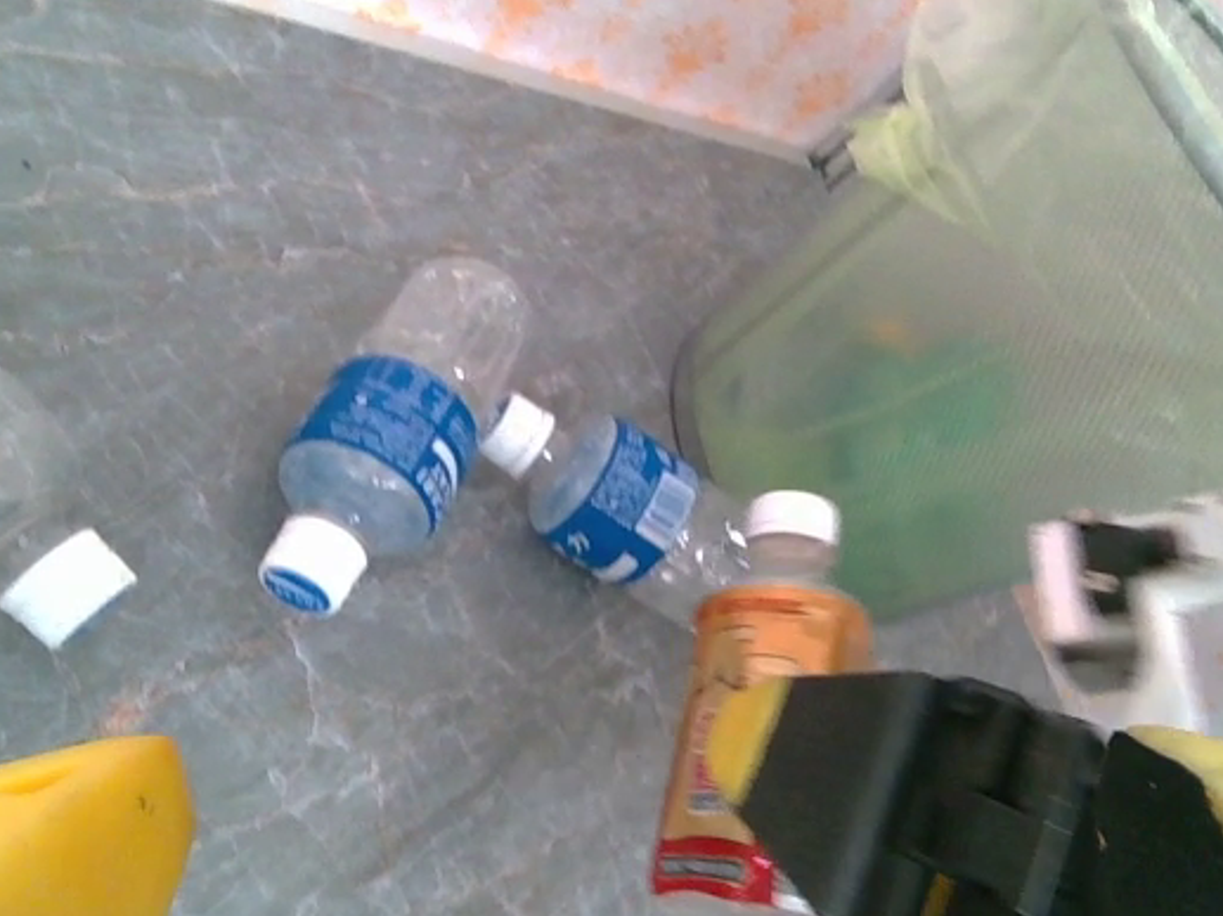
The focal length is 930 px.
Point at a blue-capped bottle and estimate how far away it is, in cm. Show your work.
Pixel: (377, 467)
Edges: (321, 396), (465, 478)
Span in pixels = √((465 − 321)² + (478 − 396)²) = 166 px
Actual span ≈ 5.9 cm
Distance = focal length × actual span / span in pixels = 930 × 5.9 / 166 = 33.1 cm
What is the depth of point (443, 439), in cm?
34.0
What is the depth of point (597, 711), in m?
0.399
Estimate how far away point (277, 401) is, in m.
0.376
